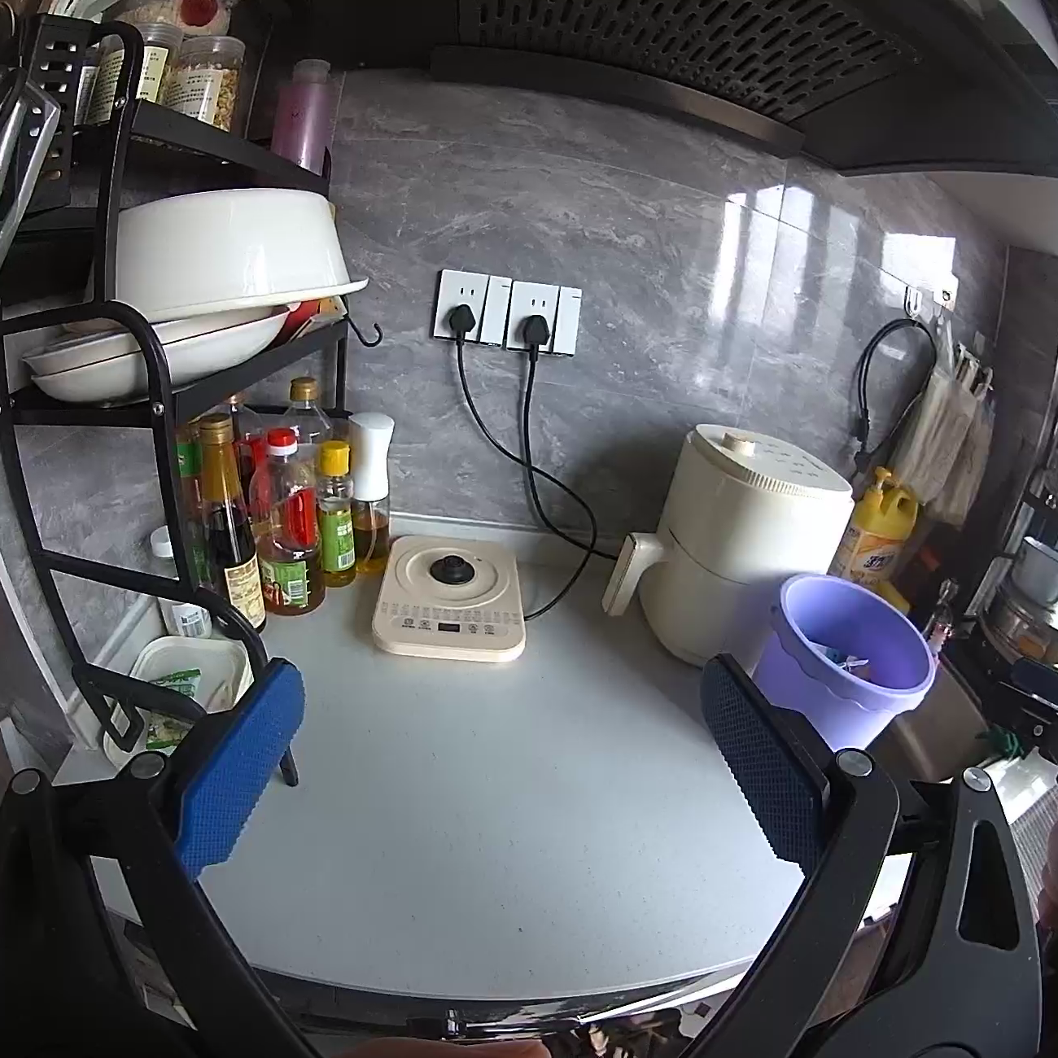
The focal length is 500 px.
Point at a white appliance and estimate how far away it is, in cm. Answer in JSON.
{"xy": [448, 596], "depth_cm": 58.9}
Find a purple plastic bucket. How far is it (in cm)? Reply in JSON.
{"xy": [827, 611], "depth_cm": 47.4}
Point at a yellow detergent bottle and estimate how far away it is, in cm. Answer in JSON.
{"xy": [881, 523], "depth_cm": 64.7}
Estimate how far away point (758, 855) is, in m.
0.334
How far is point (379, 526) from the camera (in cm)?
64.1
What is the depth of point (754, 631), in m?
0.515
